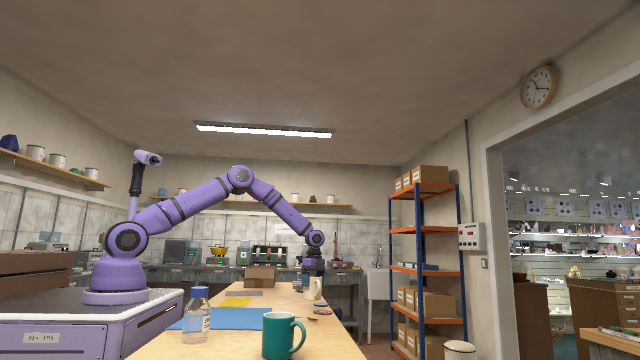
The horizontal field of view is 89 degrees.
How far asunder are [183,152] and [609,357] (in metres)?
4.663

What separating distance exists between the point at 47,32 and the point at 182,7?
973mm

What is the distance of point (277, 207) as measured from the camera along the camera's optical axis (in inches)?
54.63

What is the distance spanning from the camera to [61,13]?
184.2cm

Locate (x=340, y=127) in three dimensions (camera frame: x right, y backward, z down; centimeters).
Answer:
(21.9, -347.4, -56.1)

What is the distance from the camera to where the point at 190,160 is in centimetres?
471.8

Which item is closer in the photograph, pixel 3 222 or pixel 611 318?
pixel 3 222

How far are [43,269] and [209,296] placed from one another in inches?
134.72

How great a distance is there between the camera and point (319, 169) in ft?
16.028

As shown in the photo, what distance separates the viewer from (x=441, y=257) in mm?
3568

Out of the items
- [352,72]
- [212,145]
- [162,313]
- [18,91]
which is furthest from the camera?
[212,145]

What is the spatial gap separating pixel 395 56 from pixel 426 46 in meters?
0.205

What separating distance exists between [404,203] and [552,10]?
331.2 centimetres

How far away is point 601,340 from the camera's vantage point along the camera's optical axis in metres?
1.103

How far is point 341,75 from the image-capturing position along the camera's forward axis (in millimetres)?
2422

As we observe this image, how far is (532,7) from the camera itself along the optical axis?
169.8 centimetres

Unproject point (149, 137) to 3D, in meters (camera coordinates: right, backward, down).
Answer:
(-2.091, -3.983, -0.521)

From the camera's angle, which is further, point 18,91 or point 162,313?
point 18,91

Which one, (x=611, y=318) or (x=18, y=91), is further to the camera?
(x=611, y=318)

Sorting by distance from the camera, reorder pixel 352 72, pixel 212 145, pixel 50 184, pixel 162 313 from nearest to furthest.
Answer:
pixel 162 313
pixel 352 72
pixel 50 184
pixel 212 145

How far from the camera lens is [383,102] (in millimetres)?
2851

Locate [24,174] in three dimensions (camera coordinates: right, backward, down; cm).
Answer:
(-244.2, -268.5, -4.5)

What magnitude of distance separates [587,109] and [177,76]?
2.818 meters
